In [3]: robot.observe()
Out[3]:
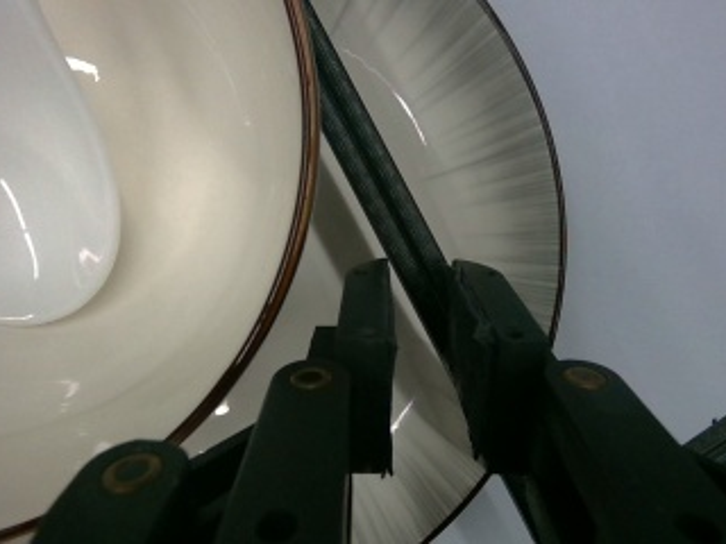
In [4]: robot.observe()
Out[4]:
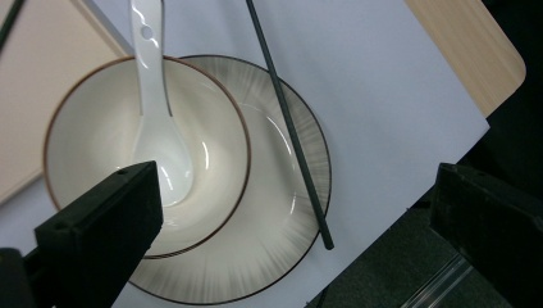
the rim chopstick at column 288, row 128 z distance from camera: 208 mm
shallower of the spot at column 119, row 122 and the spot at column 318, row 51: the spot at column 119, row 122
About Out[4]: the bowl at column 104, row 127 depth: 179 mm
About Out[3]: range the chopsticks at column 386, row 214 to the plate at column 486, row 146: 43 mm
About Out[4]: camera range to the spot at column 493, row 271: 68 mm
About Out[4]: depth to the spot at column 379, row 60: 256 mm
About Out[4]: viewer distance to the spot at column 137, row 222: 74 mm
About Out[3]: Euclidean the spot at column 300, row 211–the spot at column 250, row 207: 45 mm
